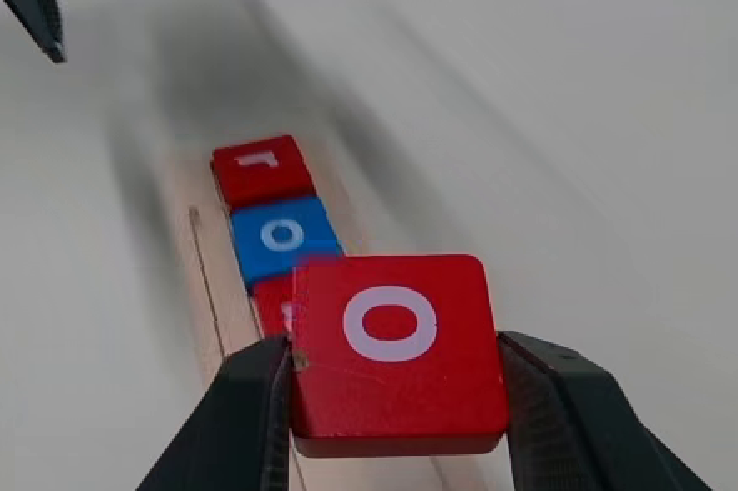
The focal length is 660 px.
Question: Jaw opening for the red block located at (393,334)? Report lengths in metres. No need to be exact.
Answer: 0.03 metres

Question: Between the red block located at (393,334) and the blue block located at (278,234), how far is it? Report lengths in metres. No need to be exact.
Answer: 0.12 metres

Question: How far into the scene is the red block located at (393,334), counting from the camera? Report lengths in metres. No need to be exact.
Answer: 0.10 metres

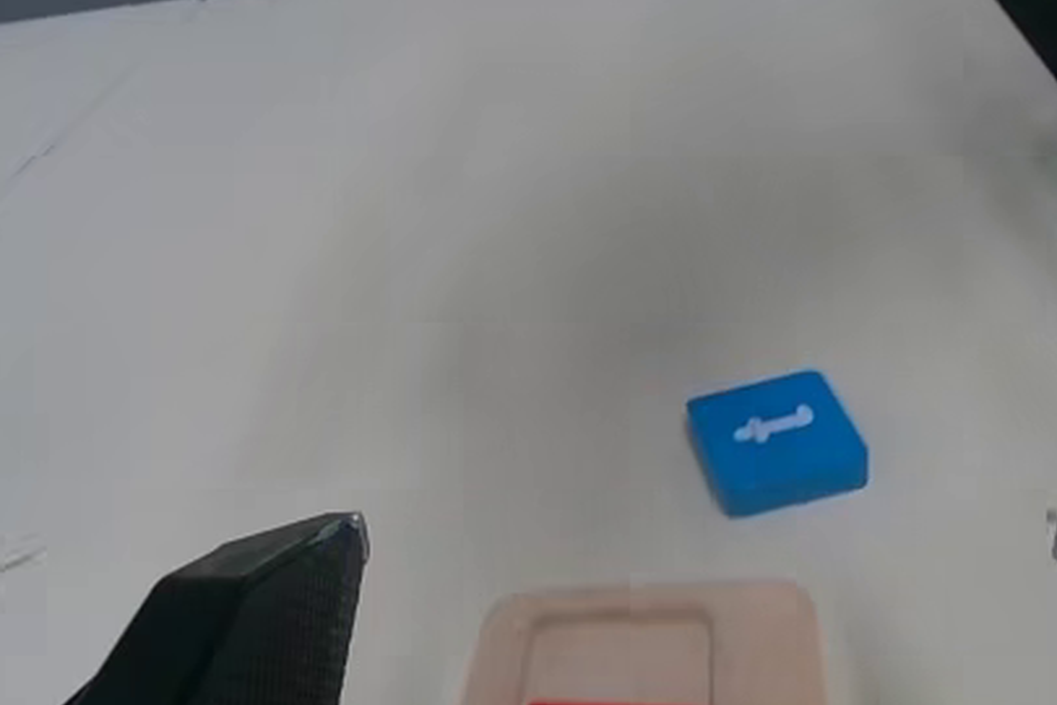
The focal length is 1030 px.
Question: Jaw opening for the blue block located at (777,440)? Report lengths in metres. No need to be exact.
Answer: 0.03 metres

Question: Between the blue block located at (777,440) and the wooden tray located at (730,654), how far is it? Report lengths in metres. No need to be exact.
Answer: 0.05 metres

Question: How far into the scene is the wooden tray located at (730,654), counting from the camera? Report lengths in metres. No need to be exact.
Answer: 0.18 metres

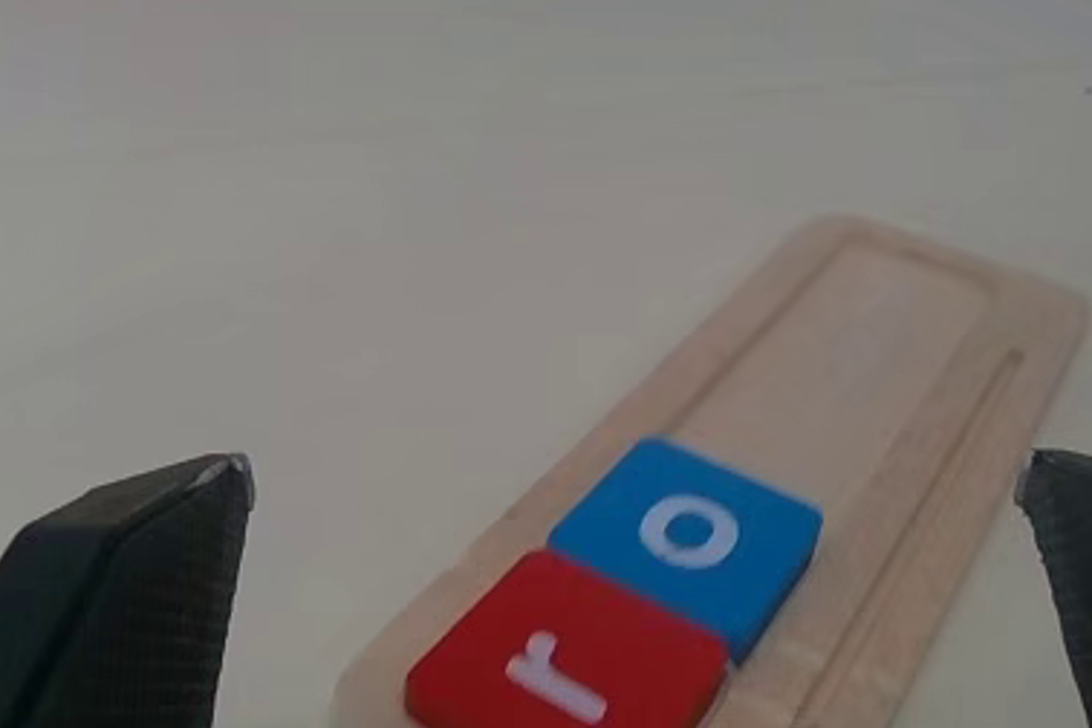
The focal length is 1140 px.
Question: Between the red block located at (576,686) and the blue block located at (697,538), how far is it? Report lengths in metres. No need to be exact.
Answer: 0.03 metres

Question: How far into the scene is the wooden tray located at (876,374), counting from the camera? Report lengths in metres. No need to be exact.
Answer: 0.21 metres

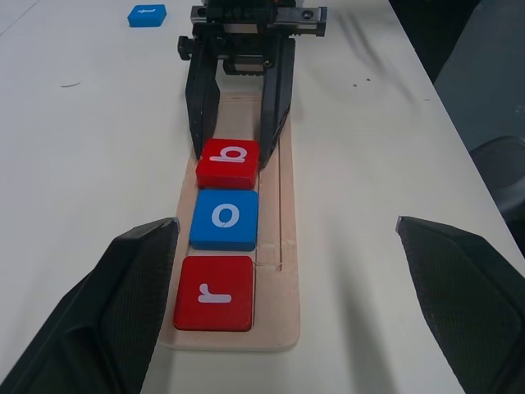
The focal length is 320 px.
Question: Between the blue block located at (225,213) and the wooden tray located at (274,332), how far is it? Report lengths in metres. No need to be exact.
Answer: 0.06 metres

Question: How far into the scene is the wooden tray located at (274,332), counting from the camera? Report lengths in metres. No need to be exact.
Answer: 0.13 metres

